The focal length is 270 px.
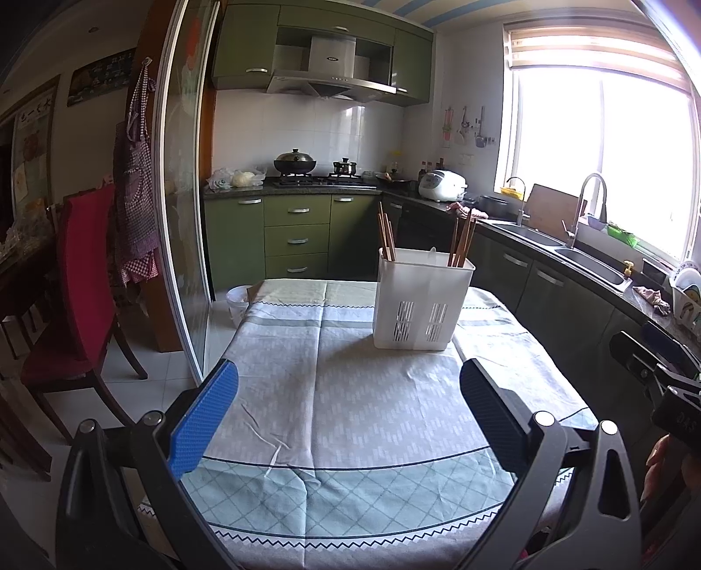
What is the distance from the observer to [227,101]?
1640mm

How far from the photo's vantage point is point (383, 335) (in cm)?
43.2

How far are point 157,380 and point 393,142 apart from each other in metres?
2.690

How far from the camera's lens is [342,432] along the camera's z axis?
11.61 inches

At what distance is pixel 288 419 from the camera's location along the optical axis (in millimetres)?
303

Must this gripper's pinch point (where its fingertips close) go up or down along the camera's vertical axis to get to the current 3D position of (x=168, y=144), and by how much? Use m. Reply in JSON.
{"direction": "up", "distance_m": 0.562}

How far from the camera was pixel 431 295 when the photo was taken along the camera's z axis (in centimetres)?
39.2

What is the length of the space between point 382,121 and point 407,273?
7.891 feet

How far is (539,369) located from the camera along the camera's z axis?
0.394 metres

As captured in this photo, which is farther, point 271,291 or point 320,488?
point 271,291

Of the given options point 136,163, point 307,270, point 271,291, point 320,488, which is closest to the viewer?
point 320,488

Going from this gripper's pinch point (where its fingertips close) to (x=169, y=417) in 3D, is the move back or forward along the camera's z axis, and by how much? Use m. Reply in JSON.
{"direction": "back", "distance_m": 0.065}

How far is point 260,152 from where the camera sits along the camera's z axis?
6.399ft

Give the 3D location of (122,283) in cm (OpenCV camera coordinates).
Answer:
(-109.6, -1.8, 96.4)

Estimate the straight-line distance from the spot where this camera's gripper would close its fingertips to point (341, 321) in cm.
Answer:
38.2

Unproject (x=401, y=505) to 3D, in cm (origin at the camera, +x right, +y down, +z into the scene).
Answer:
(5.5, 22.5, 20.7)

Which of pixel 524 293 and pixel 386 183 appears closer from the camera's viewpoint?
pixel 524 293

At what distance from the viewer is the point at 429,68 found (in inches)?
66.78

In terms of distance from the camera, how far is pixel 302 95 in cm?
184.5

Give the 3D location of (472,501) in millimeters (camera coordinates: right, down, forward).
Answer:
(135, 234, 202)

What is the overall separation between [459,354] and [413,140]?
231.1 cm

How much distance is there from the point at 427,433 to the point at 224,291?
1.856m

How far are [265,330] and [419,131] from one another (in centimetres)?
233.5

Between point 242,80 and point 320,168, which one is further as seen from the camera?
point 320,168

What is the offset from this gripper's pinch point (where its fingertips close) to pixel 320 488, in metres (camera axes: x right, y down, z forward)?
(-0.028, 0.174, 0.093)

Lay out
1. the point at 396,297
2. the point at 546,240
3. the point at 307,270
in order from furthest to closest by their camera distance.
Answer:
the point at 307,270, the point at 546,240, the point at 396,297

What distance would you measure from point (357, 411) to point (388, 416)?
42 mm
